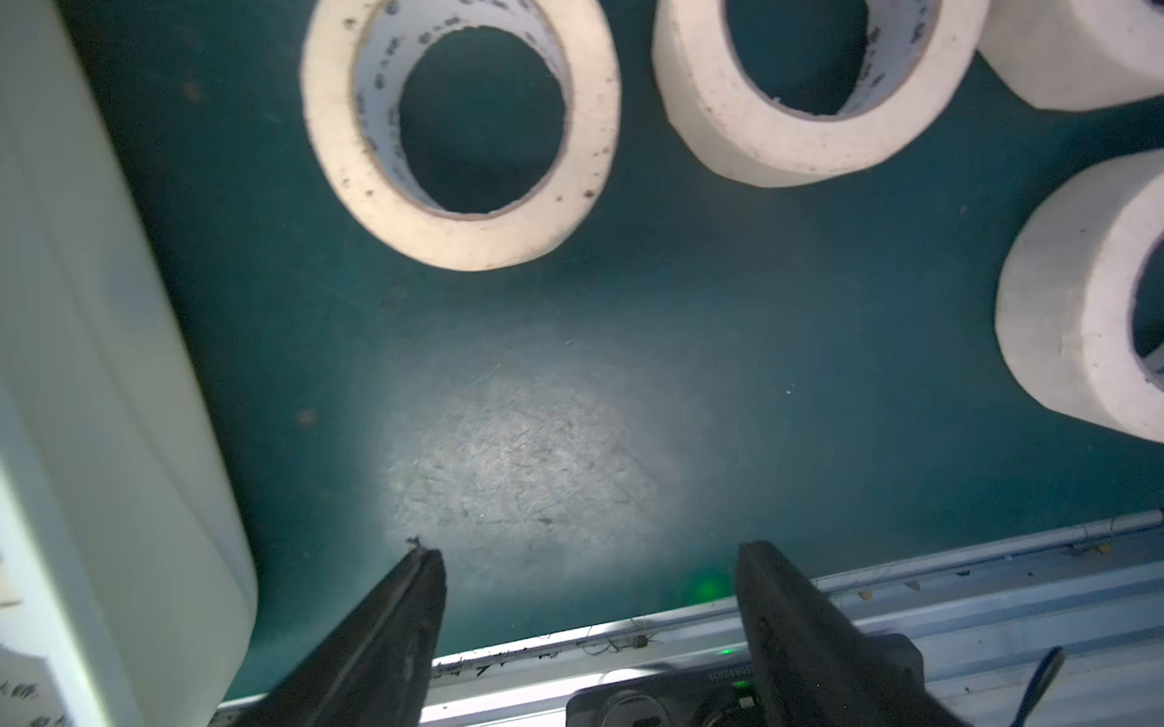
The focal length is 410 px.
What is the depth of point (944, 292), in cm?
20.4
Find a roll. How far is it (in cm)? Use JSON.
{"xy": [365, 43], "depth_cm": 14.8}
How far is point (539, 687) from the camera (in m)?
0.228
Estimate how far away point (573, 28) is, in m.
0.148
